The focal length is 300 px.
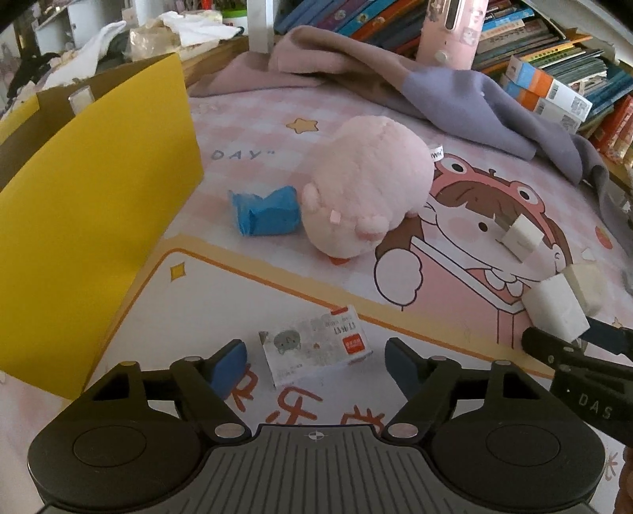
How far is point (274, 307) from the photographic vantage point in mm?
176

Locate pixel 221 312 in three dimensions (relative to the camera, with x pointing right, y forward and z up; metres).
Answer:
(-0.059, 0.173, -0.024)

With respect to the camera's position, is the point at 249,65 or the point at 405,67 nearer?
the point at 405,67

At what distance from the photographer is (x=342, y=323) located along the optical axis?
0.514 ft

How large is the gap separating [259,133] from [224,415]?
28.4 cm

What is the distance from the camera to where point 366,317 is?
0.176 metres

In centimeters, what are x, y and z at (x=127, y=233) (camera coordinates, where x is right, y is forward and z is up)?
(-12.4, 16.2, 2.6)

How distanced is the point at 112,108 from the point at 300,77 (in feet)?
0.987

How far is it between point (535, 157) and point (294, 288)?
389 mm

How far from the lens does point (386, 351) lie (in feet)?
0.445

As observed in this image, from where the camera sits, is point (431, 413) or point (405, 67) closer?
point (431, 413)

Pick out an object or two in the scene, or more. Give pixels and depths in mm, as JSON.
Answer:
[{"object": "crumpled blue packet", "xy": [268, 212], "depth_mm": 190}, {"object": "pink plush pig", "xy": [368, 190], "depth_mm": 153}, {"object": "yellow cardboard box", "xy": [98, 197], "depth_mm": 128}, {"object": "small printed packet", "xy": [316, 347], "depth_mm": 149}]

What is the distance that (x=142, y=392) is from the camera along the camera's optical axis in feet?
0.227

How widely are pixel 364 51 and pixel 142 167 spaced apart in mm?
298

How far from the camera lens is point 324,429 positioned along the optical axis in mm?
61

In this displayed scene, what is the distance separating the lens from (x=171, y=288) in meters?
0.179

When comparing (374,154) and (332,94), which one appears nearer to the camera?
(374,154)

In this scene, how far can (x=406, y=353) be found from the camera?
0.385 ft
